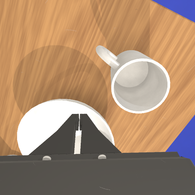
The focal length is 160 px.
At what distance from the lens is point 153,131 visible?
1.100 ft

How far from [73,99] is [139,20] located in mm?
183

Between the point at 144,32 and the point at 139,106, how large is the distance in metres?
0.13

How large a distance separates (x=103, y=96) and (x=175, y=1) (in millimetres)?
913

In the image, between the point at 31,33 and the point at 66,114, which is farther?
the point at 66,114

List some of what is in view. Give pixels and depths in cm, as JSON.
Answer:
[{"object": "mug", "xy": [136, 80], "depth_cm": 29.4}]

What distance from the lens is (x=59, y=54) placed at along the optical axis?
29.0 cm

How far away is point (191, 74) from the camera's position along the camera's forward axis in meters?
0.29

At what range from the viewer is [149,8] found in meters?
0.25

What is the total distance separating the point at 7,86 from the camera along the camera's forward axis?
320 millimetres

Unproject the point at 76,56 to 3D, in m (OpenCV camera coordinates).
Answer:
(-0.039, -0.074, 0.289)

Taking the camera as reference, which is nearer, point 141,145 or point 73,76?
point 73,76

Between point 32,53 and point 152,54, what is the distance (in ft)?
0.71

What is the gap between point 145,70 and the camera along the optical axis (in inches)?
11.26

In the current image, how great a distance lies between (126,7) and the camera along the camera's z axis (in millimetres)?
255

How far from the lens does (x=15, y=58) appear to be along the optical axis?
0.30 meters

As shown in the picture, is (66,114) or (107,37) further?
(66,114)

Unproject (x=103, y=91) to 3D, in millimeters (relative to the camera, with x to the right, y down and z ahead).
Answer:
(12, -11, 310)
